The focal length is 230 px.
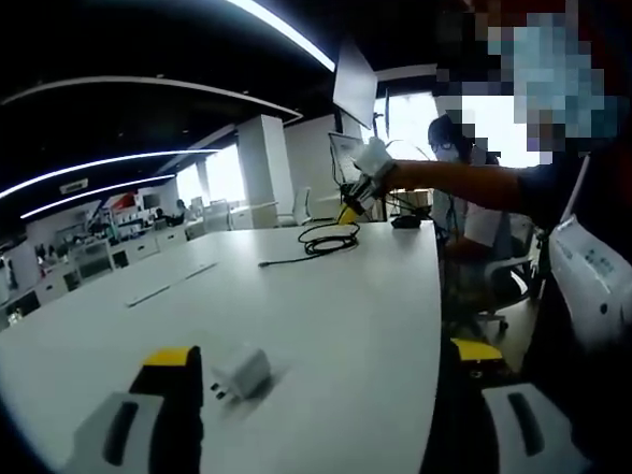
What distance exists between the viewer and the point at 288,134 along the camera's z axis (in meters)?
5.24

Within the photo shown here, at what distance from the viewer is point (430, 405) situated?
0.408ft

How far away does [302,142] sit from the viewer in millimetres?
5141

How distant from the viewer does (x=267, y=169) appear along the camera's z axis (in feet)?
14.36

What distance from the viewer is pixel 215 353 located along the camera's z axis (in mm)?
234

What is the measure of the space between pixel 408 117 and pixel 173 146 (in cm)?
549.7

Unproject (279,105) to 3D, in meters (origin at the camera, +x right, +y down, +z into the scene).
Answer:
(-0.752, -2.724, 4.115)

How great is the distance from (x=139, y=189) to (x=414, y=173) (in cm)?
743.1

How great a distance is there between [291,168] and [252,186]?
1.21m

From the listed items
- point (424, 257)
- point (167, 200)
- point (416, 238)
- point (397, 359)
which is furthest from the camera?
point (167, 200)

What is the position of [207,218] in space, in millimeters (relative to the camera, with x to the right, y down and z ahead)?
(-1355, -235, 2619)

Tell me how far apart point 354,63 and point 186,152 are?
19.158 ft

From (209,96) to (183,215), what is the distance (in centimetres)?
201.8

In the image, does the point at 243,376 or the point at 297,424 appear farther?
the point at 243,376

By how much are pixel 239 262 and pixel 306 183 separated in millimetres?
4868

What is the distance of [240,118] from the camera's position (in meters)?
4.38

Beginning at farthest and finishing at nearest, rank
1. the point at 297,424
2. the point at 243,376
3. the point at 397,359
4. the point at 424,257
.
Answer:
the point at 424,257 > the point at 397,359 > the point at 243,376 > the point at 297,424

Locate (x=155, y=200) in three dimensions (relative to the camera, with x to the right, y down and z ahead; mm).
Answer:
(-3855, -903, 4409)

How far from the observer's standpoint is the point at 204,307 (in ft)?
1.17

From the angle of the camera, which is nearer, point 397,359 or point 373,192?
point 397,359

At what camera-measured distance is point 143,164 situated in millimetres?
4793

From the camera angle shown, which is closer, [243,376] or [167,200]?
[243,376]

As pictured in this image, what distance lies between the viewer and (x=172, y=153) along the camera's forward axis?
15.436 ft
